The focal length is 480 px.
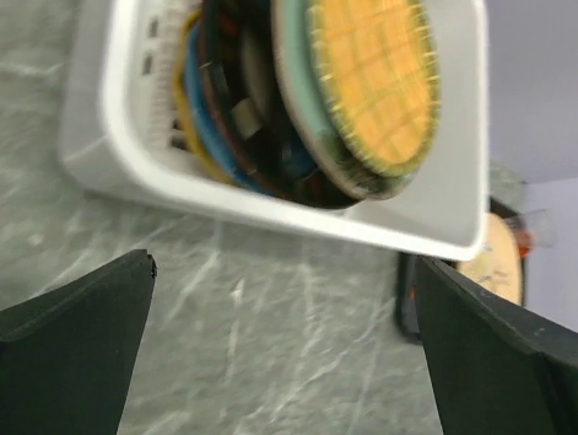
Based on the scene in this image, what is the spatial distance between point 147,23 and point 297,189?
181mm

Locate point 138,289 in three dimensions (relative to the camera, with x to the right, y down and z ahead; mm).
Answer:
(-43, 20, 138)

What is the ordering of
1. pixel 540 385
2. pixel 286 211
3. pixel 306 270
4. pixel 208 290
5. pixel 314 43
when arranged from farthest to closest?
pixel 306 270, pixel 208 290, pixel 314 43, pixel 286 211, pixel 540 385

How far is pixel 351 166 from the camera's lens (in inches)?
12.92

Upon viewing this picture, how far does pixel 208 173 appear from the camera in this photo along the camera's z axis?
0.401 m

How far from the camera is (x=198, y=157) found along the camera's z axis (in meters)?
0.393

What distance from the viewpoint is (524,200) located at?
90.6 centimetres

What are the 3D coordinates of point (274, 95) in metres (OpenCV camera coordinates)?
(-0.010, -0.083, 0.326)

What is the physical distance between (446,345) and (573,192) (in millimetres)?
876

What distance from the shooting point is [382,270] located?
0.590 metres

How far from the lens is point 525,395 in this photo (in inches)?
2.94

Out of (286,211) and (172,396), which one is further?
(172,396)

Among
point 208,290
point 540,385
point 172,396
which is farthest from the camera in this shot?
point 208,290

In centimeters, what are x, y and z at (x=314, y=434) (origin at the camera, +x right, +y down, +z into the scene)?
(2.7, 22.3, 49.7)

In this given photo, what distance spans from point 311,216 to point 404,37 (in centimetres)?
20.3

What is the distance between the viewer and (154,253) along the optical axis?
0.398m

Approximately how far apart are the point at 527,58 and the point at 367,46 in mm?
308

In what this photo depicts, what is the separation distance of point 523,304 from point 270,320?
0.546 metres

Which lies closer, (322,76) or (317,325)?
(322,76)

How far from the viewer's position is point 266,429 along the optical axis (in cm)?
45.8

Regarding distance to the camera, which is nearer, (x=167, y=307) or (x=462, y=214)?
(x=167, y=307)

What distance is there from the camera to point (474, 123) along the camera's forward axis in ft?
1.457

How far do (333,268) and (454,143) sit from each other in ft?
0.612
